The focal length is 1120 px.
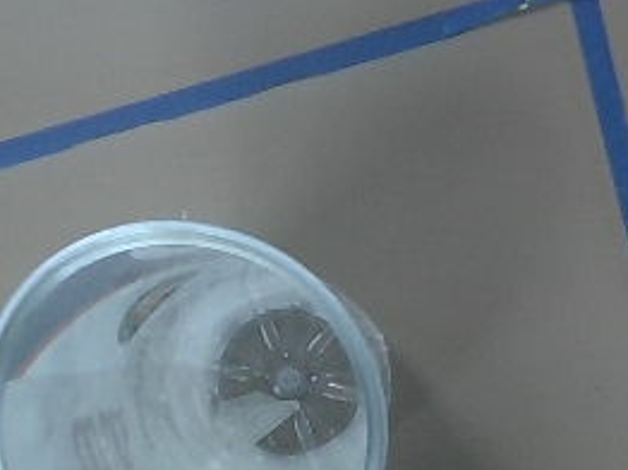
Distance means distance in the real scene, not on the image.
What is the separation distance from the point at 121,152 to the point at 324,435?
0.420ft

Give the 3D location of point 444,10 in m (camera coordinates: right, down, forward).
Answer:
(0.047, -0.079, 0.411)

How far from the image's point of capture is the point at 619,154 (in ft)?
1.324

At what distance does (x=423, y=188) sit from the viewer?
0.408 metres

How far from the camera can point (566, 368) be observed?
0.399m

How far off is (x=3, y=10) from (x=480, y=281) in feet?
0.662

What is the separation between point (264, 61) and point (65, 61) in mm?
74

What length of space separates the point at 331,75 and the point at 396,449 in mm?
137

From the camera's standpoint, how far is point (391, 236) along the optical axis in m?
0.408

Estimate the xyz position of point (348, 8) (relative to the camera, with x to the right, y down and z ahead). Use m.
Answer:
(0.012, -0.081, 0.415)

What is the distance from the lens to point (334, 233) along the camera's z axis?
16.12 inches

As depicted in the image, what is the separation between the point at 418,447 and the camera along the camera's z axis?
401 mm

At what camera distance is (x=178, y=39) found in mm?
419

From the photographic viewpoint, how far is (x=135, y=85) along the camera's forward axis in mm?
419

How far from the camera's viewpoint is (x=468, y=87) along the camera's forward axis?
0.409m

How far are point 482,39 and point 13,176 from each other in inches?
7.04

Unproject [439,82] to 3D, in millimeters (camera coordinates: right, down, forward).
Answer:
(45, -54, 410)

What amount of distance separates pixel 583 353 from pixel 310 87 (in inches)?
5.40
